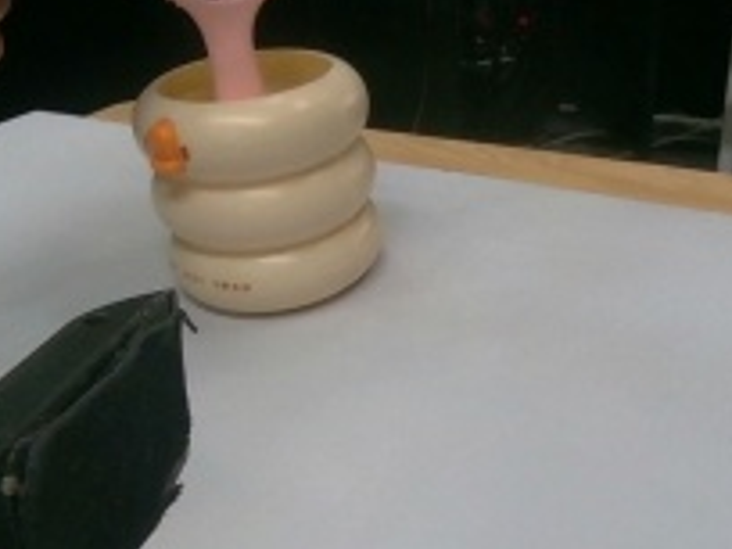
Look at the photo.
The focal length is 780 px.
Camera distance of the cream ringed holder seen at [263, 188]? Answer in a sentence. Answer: From the viewpoint of this photo, the cream ringed holder seen at [263, 188] is 32.7 cm away.
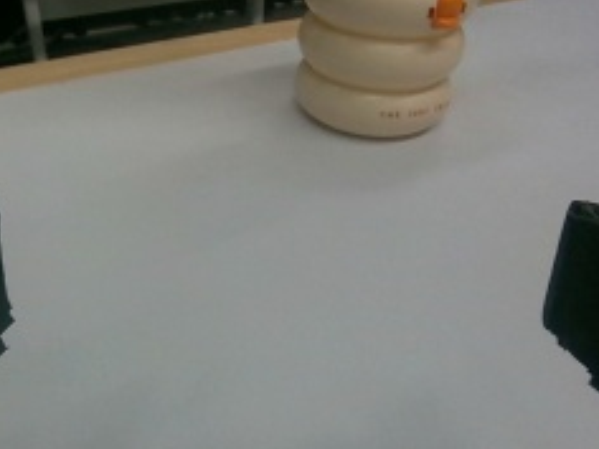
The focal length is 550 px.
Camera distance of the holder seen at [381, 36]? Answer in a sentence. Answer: From the viewpoint of this photo, the holder seen at [381, 36] is 31.4 cm away.
